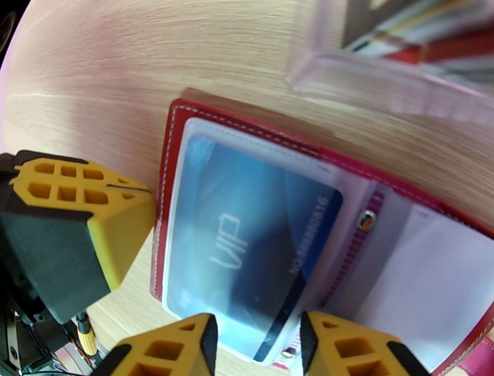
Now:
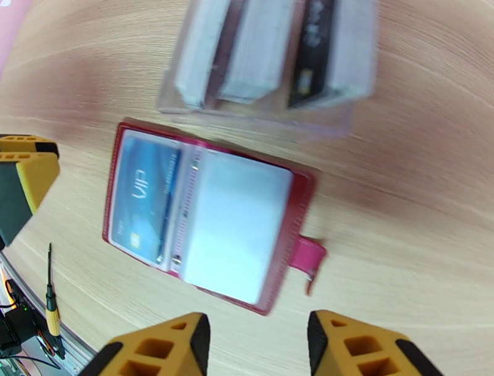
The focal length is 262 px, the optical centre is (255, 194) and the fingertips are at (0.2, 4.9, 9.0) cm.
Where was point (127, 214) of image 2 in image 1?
[199, 285]
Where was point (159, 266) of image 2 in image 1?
[258, 363]
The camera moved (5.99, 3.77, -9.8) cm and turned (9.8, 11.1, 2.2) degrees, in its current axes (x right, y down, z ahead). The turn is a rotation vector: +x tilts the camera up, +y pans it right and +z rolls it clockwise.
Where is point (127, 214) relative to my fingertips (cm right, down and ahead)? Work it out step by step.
Same point in image 1: (199, 285)
Lens distortion: small
With the camera's turn undone = (199, 285) rotated by (-9.8, -11.1, -2.2) degrees = (141, 351)
Disparity in y = 351 - 214 = 137 px
Pixels from centre = 351 - 194 = 157 px
Depth = (focal length × move down - pixels from centre × move ahead) / disparity = (262 × 3.77 - 157 × (-9.8)) / 137 = (987.74 - (-1538.6)) / 137 = 2526.34 / 137 = 18.4 cm
Right of the camera ≈ -9.9 cm
Down from the camera ≈ 1.6 cm
Offset = (right, down, depth) - fingertips = (-9.9, 1.6, 18.4) - (0.2, 4.9, 9.0) = (-10.1, -3.3, 9.4) cm
Between the fingers? no
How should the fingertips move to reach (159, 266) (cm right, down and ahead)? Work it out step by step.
Same point in image 1: (258, 363)
Lens distortion: too large to triangulate
Depth by eye ≈ 18.2 cm
Right of the camera ≈ -7.3 cm
Down from the camera ≈ 5.5 cm
Offset = (right, down, depth) - fingertips = (-7.3, 5.5, 18.2) - (0.2, 4.9, 9.0) = (-7.5, 0.6, 9.2) cm
Between the fingers? no
